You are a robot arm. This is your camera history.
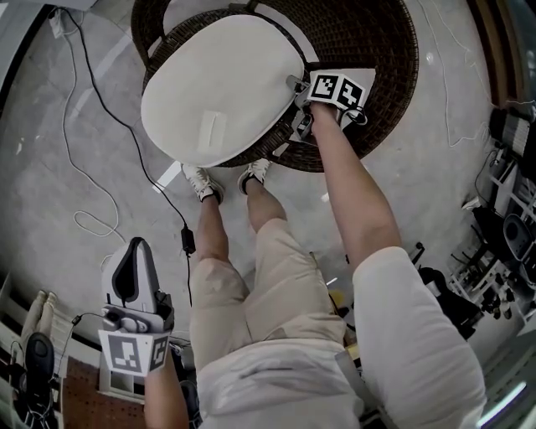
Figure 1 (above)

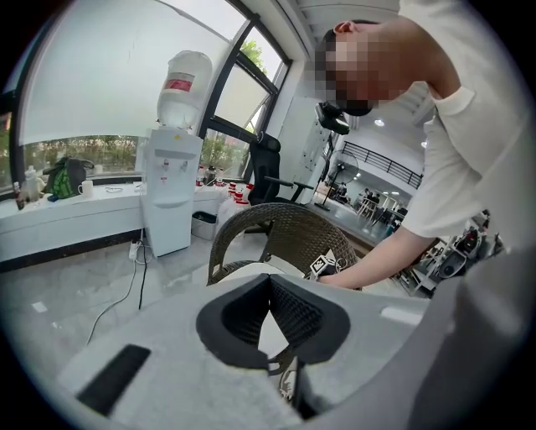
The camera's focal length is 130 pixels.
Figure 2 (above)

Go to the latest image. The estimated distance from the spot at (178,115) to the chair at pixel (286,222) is eighty-two centimetres.
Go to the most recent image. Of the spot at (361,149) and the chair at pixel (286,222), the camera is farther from the spot at (361,149).
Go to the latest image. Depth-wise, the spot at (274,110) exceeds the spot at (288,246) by one hundred two centimetres.
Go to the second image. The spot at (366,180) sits five hundred eighty-four centimetres from the camera.
